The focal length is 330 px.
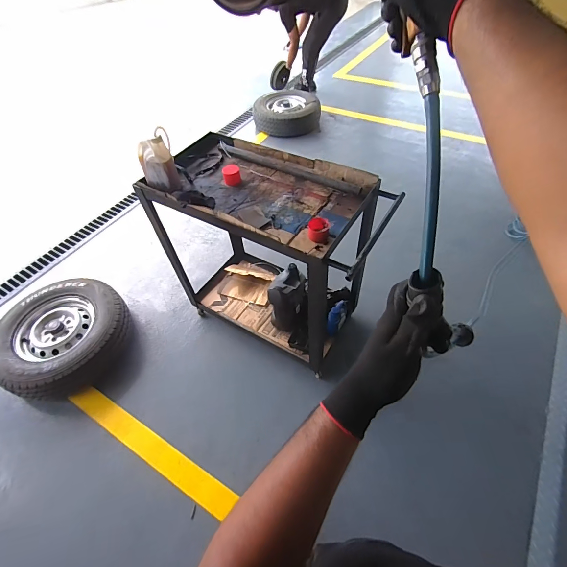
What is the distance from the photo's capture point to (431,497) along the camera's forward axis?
146.3cm

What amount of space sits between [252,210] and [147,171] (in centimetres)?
46.2

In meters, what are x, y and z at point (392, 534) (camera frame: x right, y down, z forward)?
(0.474, 1.093, 1.429)

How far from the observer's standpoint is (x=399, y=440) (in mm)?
1573

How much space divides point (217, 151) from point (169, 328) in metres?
0.98

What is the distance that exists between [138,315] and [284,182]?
1228 mm

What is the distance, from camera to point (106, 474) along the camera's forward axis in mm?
1456

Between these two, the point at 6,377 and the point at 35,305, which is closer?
the point at 6,377

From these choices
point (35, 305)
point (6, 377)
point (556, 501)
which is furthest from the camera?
point (35, 305)

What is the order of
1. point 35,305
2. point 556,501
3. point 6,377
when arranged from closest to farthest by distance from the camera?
1. point 556,501
2. point 6,377
3. point 35,305

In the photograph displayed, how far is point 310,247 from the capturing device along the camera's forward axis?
102.8cm

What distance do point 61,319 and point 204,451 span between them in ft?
3.37

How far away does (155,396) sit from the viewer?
5.400 feet

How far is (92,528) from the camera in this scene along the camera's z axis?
138.8 centimetres

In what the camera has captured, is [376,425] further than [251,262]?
No

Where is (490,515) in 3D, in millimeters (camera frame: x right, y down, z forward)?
(857, 960, 1361)

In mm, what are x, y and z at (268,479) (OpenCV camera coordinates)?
(-16, 203, 340)

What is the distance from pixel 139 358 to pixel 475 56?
1802 millimetres

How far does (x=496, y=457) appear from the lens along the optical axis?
1.42 meters

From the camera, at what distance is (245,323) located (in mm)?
1740

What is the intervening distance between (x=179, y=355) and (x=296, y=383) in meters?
0.65

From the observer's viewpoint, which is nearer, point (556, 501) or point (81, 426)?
point (556, 501)

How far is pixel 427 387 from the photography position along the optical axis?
62.94 inches
